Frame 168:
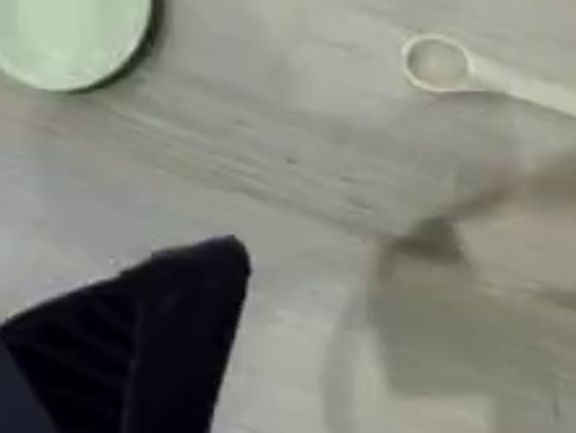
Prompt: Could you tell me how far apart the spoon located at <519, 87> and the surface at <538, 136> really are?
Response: Approx. 2.3 cm

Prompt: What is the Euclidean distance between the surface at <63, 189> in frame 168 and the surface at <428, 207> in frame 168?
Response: Approx. 16.0 cm

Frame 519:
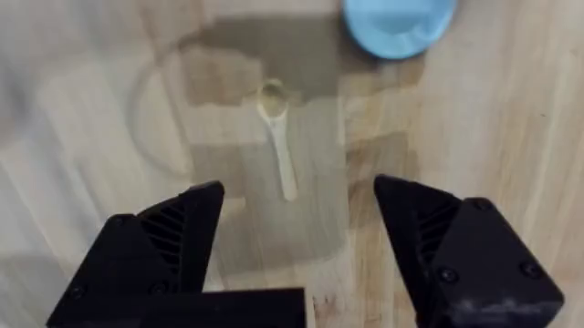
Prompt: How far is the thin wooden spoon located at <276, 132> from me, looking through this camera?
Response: Approx. 28.1 cm

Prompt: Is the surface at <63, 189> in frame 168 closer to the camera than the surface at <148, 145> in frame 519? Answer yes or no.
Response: No

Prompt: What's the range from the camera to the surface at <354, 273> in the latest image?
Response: Approx. 35.9 cm

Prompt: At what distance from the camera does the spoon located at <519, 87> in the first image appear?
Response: Approx. 39.6 cm

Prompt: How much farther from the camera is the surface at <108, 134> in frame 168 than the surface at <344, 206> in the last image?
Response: 11.6 cm

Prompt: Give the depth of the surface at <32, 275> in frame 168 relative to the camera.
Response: Approx. 44.4 cm

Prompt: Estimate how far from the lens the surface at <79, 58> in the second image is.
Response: Approx. 24.3 cm

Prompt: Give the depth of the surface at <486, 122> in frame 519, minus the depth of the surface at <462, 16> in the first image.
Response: -10.7 cm

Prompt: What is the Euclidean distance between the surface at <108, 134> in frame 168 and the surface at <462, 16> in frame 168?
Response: Approx. 16.3 cm

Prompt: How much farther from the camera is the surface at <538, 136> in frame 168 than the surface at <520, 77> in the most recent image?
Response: 11.7 cm

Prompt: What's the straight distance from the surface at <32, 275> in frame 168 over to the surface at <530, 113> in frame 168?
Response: Approx. 22.9 cm

